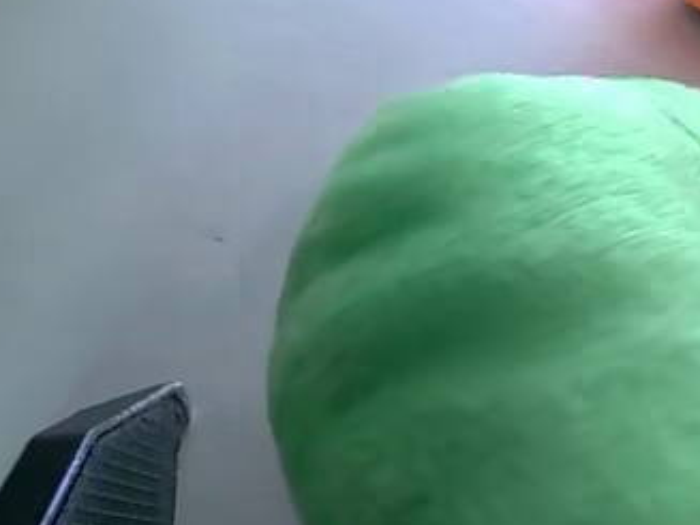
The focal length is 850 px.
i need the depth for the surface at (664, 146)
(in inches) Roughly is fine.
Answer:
Approx. 3 in.
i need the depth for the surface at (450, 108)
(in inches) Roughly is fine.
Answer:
Approx. 3 in.
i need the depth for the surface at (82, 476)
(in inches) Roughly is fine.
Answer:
Approx. 3 in.
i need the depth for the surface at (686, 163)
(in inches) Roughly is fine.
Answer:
Approx. 3 in.
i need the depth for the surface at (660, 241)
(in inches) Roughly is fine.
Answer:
Approx. 3 in.
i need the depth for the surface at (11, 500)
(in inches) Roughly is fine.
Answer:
Approx. 3 in.
